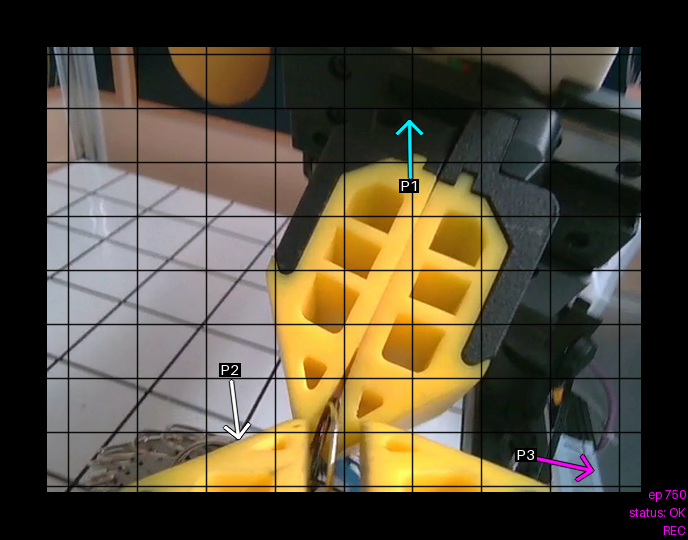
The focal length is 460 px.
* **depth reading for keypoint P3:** 44.5 centimeters
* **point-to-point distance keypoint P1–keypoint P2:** 36.9 centimeters
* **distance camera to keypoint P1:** 10.9 centimeters
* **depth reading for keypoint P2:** 40.7 centimeters
